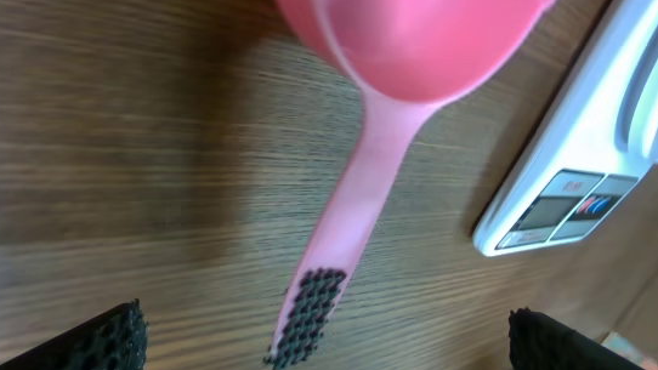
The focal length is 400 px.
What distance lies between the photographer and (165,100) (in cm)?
9.5

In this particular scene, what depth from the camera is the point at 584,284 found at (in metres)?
0.456

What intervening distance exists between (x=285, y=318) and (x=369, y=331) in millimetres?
117

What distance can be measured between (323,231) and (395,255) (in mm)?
97

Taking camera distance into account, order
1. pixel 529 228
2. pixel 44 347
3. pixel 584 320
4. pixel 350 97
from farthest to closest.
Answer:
pixel 584 320 > pixel 529 228 > pixel 350 97 > pixel 44 347

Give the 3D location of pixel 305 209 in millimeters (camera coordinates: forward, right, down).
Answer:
(140, -8, 9)

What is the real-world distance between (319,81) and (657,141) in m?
0.176

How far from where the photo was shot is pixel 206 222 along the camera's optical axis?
0.121 meters

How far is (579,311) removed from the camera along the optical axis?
0.523 metres

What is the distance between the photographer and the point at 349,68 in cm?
7.7

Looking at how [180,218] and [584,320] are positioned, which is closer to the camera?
[180,218]

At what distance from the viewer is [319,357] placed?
0.201 m

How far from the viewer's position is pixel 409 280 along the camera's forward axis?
211mm

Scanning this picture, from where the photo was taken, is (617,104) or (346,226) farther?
(617,104)

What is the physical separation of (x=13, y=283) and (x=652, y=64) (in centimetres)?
23.8

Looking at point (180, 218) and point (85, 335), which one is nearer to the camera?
point (85, 335)

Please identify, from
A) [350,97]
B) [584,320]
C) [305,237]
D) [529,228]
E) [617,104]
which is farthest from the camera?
[584,320]

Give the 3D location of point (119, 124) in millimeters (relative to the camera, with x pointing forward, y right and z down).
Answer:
(93, -49, -14)

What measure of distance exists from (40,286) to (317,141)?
8.6 centimetres

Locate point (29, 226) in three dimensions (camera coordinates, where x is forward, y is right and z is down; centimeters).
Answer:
(9.4, -7.1, 1.0)

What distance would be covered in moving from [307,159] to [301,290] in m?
0.042

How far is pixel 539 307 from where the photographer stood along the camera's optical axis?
1.293ft

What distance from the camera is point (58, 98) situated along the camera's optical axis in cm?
8.4
